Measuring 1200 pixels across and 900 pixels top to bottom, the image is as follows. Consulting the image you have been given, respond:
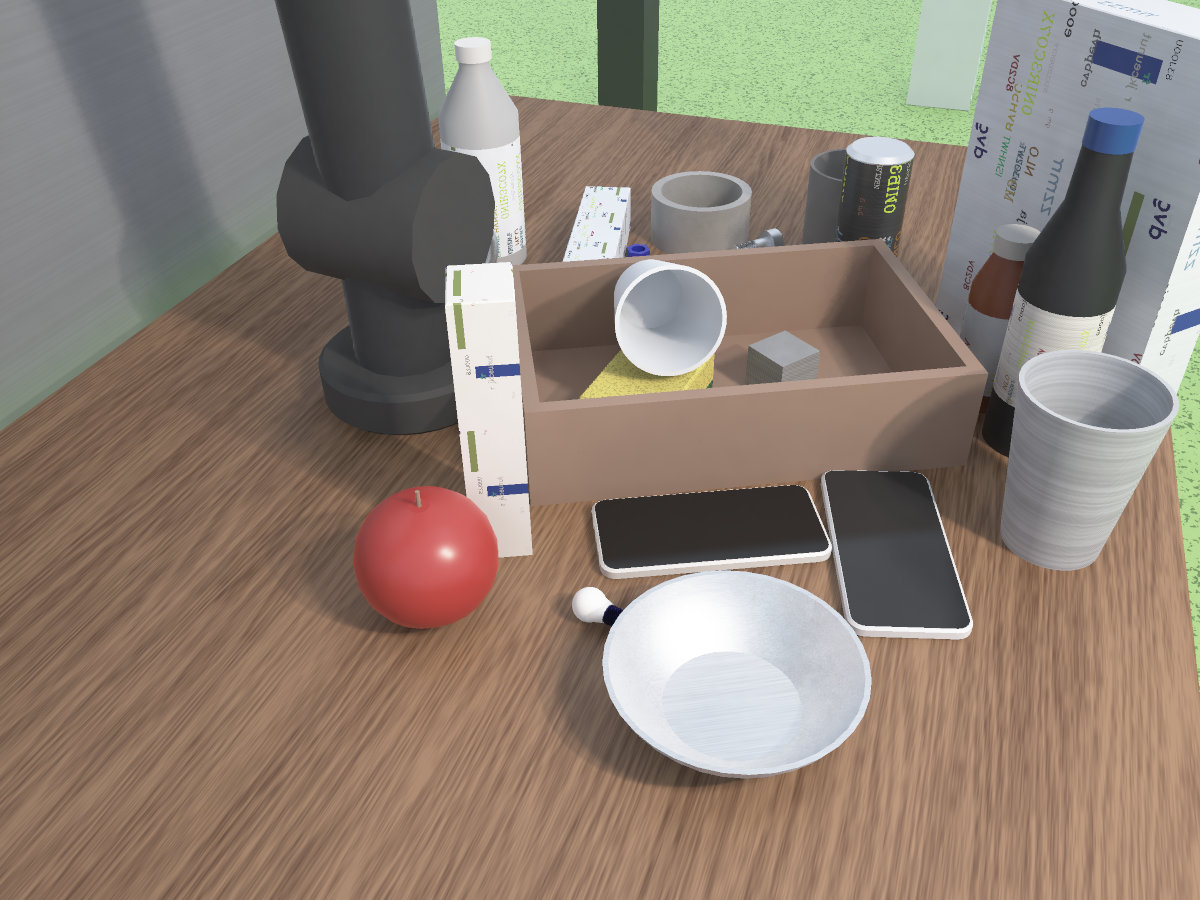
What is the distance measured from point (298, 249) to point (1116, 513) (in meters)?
0.544

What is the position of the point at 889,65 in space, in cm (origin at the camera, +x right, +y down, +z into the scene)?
(93.2, -123.8, 340.5)

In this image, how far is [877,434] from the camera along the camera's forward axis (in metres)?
0.701

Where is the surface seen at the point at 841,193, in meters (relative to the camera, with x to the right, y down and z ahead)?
(0.197, -0.209, 0.863)

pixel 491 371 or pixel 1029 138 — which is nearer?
pixel 491 371

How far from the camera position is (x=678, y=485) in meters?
0.704

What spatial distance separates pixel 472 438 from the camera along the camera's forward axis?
0.601 metres

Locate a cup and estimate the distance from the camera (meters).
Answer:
(668, 317), 0.806 meters

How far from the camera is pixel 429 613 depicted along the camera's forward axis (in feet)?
1.886

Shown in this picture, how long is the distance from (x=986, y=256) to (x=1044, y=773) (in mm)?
417

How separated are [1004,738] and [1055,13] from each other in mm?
462

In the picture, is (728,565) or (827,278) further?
(827,278)

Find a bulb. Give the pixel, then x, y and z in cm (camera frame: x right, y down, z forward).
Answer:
[594, 607], at (-0.3, 8.9, 60.1)

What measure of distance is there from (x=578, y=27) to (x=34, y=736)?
12.001 ft

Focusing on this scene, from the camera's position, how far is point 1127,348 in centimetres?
71.0

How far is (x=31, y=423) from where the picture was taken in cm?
78.2

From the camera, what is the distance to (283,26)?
62.7cm

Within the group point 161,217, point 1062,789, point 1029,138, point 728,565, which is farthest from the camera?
point 161,217

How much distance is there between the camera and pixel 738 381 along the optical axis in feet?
2.657
